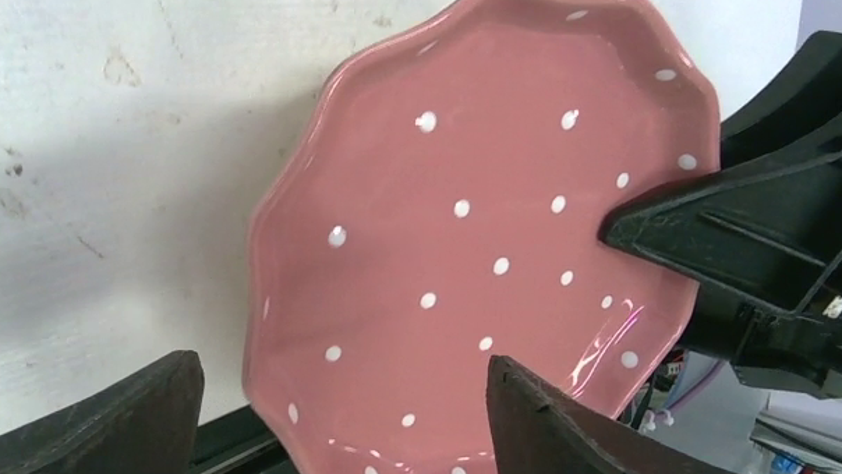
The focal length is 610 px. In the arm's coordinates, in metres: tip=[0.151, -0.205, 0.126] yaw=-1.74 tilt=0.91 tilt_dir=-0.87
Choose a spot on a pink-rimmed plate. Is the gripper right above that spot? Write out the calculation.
Pink-rimmed plate: pixel (529, 110)
Spot straight below the gripper: (253, 324)
Offset right in the picture ≈ 0.091 m
Offset up in the picture ≈ 0.065 m
Picture right, in the arm's axes = (cos(yaw), sin(yaw)) = (cos(-1.74), sin(-1.74)) = (-0.168, -0.986)
Picture up, in the arm's axes = (-sin(yaw), cos(yaw)) = (0.986, -0.168)
Move = offset right × picture right + offset up × picture up = 0.091 × (-0.168, -0.986) + 0.065 × (0.986, -0.168) = (0.049, -0.101) m
Target = tip + move = (0.151, -0.205) + (0.049, -0.101) = (0.200, -0.306) m
Distance to move = √(0.049² + (-0.101)²) = 0.112 m
Lined up (within 0.02 m)? 0.112 ≥ 0.02, so no
